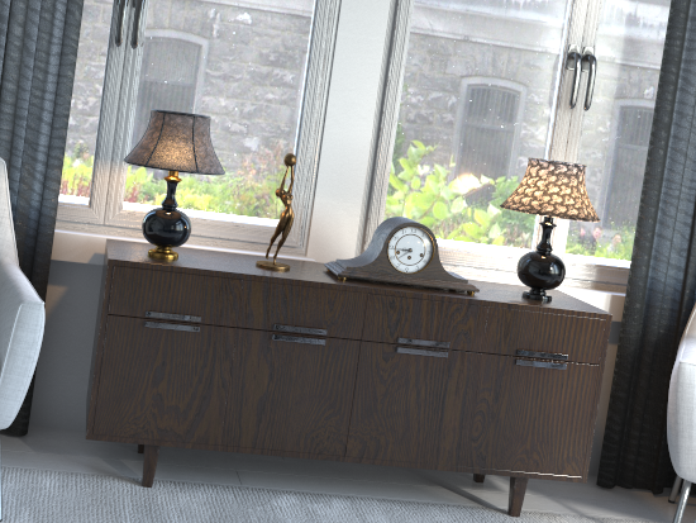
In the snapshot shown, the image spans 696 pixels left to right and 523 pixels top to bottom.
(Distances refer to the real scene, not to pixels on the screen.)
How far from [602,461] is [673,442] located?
55 cm

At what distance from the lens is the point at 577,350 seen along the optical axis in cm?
320

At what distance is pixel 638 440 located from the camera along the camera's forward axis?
3694 millimetres

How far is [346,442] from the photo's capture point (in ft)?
10.2

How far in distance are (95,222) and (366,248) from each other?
0.84m

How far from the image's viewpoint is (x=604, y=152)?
368cm

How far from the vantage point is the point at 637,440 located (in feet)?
12.1

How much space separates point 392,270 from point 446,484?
0.75 metres

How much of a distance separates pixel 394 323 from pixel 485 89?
0.92 m

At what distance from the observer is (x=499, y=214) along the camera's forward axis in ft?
11.9

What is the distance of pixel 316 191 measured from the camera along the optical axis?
11.4 ft

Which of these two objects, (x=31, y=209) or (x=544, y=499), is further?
(x=544, y=499)

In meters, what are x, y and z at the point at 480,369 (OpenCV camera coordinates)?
(0.36, 0.29, 3.15)

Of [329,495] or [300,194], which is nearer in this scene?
[329,495]

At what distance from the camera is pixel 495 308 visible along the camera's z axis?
313 centimetres

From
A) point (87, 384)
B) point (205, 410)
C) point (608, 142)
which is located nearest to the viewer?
point (205, 410)

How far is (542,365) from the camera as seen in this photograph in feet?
10.4

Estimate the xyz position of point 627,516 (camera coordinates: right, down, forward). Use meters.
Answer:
(0.81, 0.74, 3.47)

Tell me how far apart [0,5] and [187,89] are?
0.62 meters

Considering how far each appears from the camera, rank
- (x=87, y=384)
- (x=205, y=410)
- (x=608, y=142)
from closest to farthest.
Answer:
(x=205, y=410) < (x=87, y=384) < (x=608, y=142)

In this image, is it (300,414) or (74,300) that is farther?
(74,300)

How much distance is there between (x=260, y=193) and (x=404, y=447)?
35.0 inches

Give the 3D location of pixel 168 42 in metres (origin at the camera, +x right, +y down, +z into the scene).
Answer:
(-0.54, -0.66, 3.32)
